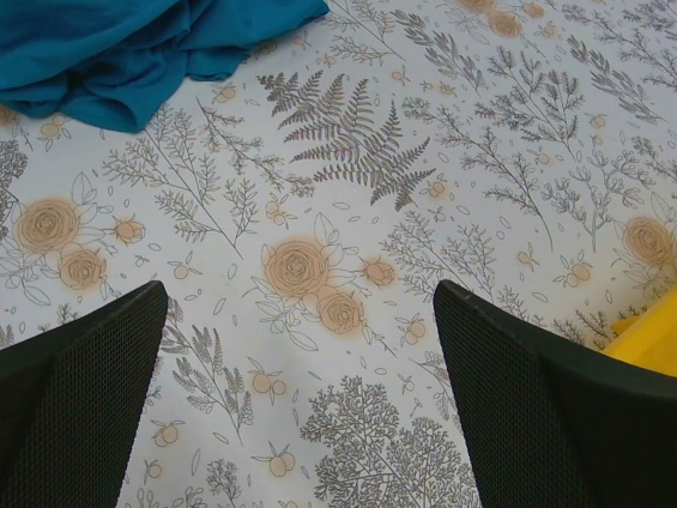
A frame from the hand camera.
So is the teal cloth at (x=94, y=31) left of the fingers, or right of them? left
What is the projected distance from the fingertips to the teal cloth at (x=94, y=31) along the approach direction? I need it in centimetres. 21.8
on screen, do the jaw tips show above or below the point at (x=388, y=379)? above
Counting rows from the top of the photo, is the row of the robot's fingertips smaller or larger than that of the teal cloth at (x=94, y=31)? larger
